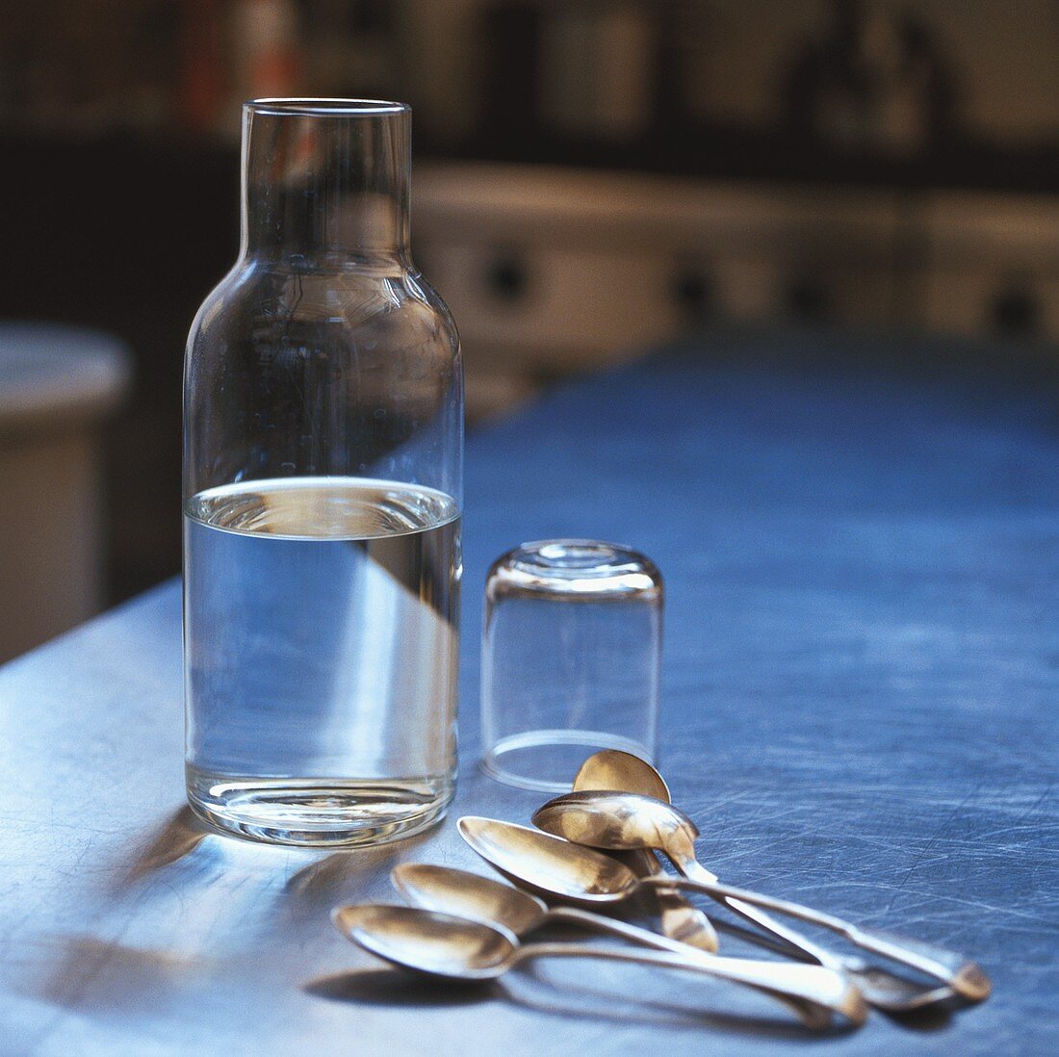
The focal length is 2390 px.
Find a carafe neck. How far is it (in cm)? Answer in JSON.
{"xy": [325, 180], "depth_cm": 73.2}
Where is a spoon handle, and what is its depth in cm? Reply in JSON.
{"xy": [756, 975], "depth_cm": 63.8}
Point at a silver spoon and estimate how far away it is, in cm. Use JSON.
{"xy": [505, 951], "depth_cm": 65.0}
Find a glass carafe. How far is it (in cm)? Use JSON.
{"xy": [321, 497], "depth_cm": 76.7}
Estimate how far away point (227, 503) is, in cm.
75.7
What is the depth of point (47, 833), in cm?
73.5
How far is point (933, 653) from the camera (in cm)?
96.6
